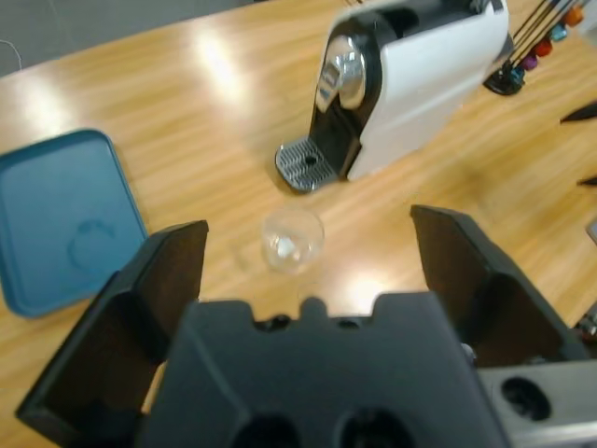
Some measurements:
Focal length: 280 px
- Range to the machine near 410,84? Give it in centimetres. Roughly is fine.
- That's 28 cm.
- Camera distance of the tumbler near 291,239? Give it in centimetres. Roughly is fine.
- 40 cm.
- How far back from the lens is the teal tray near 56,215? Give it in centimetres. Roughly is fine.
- Maybe 36 cm.
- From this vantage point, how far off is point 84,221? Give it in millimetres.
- 362 mm.
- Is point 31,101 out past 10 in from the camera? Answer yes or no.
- Yes.
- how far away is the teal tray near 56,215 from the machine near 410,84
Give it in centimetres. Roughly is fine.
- It's about 46 cm.
